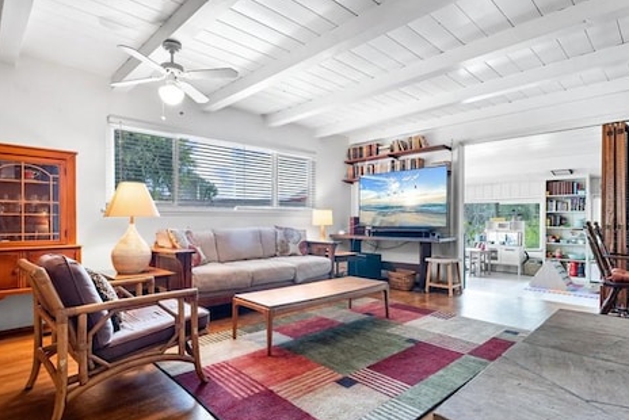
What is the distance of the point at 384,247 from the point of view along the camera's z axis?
240 inches

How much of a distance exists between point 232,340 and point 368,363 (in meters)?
1.15

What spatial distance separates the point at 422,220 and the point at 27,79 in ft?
16.0

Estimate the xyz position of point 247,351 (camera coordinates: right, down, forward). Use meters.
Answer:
(-0.52, 1.09, 2.74)

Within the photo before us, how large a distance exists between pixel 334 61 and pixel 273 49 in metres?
0.63

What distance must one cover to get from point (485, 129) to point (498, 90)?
1128 millimetres

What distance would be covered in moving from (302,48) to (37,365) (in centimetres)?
295

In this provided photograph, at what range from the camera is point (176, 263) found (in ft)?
11.3

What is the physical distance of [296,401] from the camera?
2006 mm

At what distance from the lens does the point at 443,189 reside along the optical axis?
5156 mm

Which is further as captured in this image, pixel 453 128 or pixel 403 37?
pixel 453 128

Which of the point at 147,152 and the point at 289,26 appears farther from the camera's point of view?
the point at 147,152

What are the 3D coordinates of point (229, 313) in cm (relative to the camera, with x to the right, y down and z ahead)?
(-94, 114, 389)

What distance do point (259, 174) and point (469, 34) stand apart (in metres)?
3.18

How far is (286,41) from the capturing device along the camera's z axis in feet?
9.87

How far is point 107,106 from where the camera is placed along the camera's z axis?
12.3 ft

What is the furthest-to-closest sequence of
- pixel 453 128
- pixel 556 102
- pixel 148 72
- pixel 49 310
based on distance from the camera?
pixel 453 128 → pixel 556 102 → pixel 148 72 → pixel 49 310

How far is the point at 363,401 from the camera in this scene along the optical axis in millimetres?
2025

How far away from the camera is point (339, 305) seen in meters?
4.12

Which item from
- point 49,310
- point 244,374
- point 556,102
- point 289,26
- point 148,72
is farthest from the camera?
point 556,102

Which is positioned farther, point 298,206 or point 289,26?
point 298,206

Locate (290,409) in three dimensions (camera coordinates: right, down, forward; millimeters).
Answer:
(-132, 1083, 1922)

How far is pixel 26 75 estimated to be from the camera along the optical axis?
3253 mm
